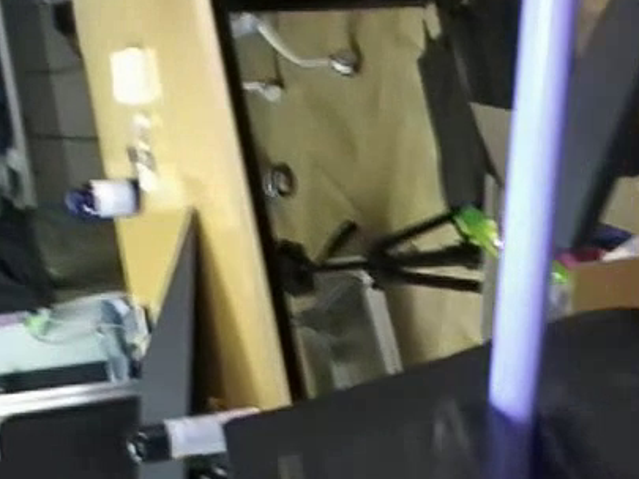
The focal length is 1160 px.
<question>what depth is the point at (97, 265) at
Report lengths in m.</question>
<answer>about 3.319 m</answer>
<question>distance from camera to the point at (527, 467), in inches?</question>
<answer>about 6.1 in</answer>
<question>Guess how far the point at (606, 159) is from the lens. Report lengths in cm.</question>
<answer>about 102.6 cm</answer>
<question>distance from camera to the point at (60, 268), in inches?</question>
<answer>about 129.7 in</answer>
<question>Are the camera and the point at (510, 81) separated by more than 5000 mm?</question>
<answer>no</answer>
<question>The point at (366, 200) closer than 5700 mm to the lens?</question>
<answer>yes</answer>
